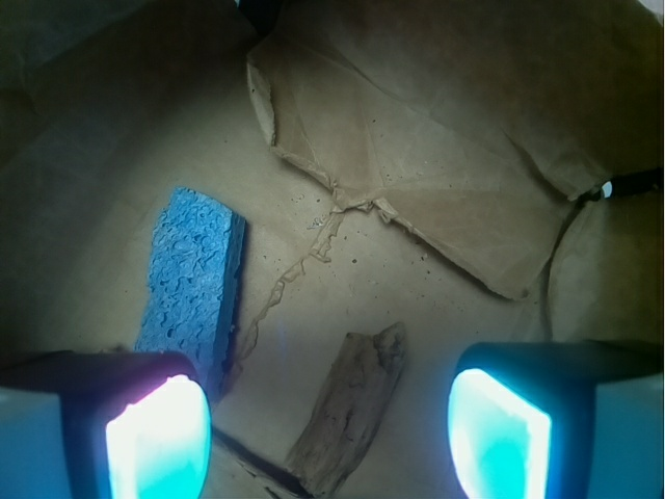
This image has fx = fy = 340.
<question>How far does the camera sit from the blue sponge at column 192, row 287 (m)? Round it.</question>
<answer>About 0.12 m.</answer>
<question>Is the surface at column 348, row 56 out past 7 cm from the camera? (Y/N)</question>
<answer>Y</answer>
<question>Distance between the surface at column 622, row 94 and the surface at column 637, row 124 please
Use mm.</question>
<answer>They're about 11 mm apart.</answer>
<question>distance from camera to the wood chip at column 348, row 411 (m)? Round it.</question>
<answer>Around 0.12 m.</answer>
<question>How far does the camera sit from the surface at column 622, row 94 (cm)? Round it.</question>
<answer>Around 10 cm.</answer>
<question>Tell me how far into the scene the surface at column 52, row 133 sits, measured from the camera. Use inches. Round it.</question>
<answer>It's 4 in away.</answer>
